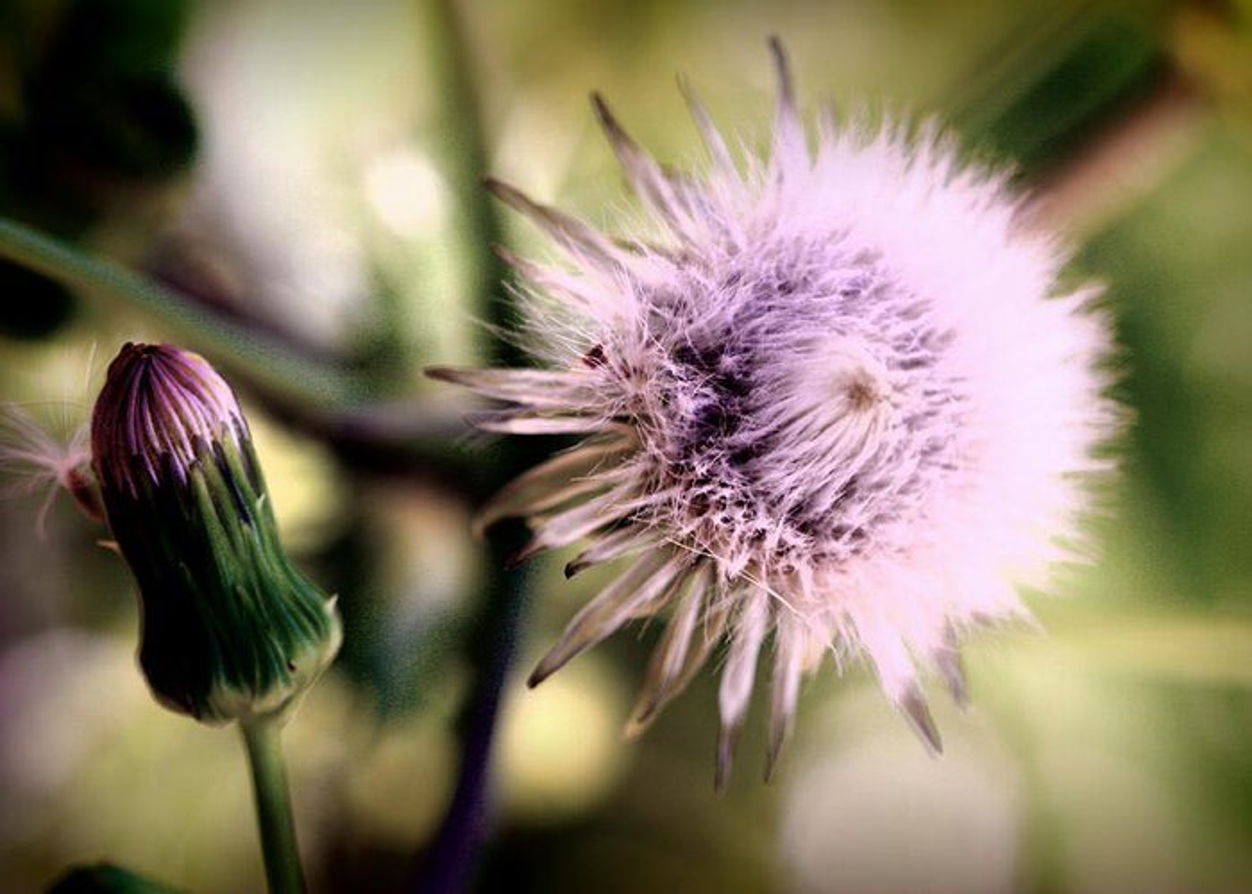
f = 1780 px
1. Is the dandelion seed at pixel 807,408 more than 3.7 centimetres in width? Yes or no?
No.
2. What's the overall length of the unopened bud at pixel 203,540 in centimeters?
1.5
3. How far away from the viewer does the unopened bud at pixel 203,540 sit in centimeters?
6.6
